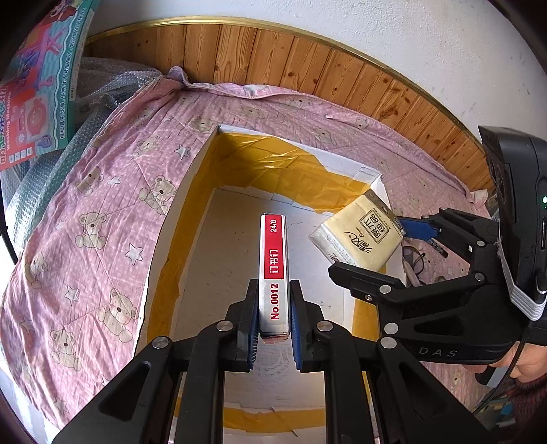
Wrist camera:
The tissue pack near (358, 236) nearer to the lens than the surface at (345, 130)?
yep
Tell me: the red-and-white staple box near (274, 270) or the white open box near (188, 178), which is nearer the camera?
red-and-white staple box
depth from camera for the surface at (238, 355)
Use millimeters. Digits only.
67
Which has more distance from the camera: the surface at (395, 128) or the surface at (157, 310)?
surface at (395, 128)
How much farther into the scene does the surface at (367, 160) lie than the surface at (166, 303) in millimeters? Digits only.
284
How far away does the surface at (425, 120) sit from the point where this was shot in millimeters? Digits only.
441
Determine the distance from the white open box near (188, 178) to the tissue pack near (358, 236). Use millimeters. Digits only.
155
